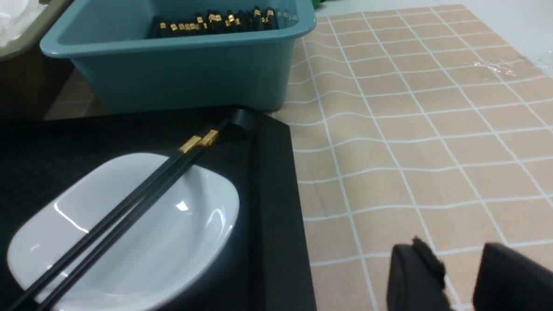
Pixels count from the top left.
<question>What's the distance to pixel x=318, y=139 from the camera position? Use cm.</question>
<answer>It's roughly 38.1 cm from the lens.</answer>
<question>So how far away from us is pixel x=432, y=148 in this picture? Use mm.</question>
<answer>About 361 mm from the camera.</answer>
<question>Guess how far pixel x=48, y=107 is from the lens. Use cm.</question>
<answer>I'd estimate 44.0 cm.</answer>
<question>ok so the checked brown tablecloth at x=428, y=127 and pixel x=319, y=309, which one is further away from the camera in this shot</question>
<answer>The checked brown tablecloth at x=428, y=127 is further.</answer>
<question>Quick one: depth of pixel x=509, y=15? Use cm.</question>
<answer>56.1 cm or so.</answer>
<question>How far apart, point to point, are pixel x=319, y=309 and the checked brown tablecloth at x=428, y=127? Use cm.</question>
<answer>Approximately 20.9 cm.</answer>
